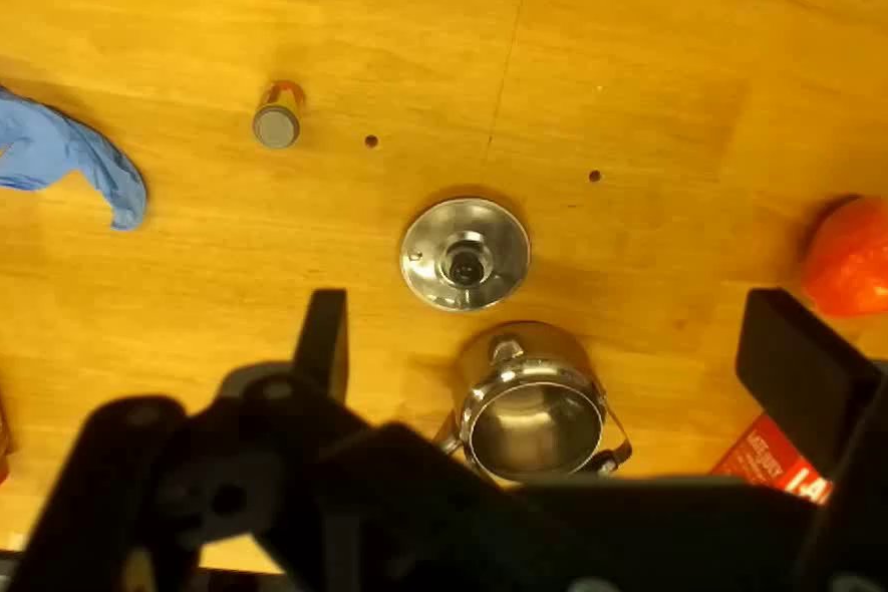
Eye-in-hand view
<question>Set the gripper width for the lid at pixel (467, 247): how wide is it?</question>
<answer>9cm</answer>
